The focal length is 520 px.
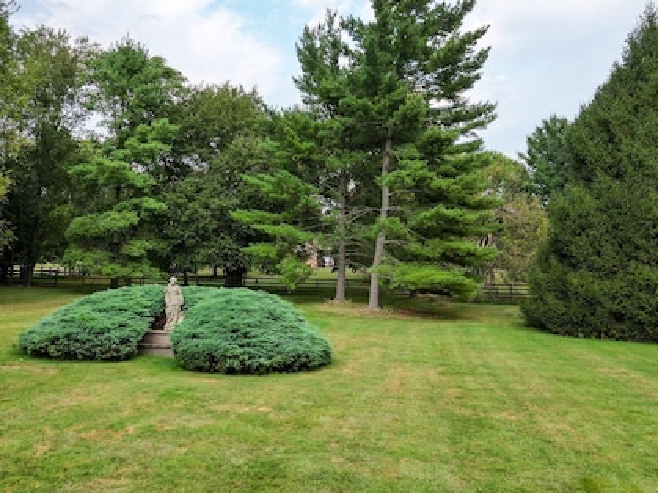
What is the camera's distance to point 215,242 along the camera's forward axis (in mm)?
27142

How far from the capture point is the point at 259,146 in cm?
2705

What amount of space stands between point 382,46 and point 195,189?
12.7 m

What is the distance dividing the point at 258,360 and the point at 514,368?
507cm

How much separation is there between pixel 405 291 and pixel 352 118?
14.9m

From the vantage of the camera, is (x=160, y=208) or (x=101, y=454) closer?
(x=101, y=454)

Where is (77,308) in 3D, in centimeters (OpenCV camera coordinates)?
(-522, 129, 1015)

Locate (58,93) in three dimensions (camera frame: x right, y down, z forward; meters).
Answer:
(-16.34, -9.27, 29.80)

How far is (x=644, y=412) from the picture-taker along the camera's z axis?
7564 mm

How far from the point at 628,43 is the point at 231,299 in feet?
48.4

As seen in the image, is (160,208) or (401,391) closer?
(401,391)

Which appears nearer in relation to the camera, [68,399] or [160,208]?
[68,399]

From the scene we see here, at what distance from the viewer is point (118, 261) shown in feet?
87.3

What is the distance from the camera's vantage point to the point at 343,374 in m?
9.39

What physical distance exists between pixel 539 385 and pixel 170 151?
24115 millimetres

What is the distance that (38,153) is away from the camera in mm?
29327

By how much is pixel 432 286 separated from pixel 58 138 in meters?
23.5

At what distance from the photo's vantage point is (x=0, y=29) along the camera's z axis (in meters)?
20.7

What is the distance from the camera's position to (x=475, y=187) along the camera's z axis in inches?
823

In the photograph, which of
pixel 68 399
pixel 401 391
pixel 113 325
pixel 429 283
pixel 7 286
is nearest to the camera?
pixel 68 399

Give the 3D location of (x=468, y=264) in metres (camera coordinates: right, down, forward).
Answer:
(5.53, 0.75, 21.74)

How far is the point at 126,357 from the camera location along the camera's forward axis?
9888mm

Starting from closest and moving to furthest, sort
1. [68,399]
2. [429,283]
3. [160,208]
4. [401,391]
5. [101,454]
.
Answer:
1. [101,454]
2. [68,399]
3. [401,391]
4. [429,283]
5. [160,208]
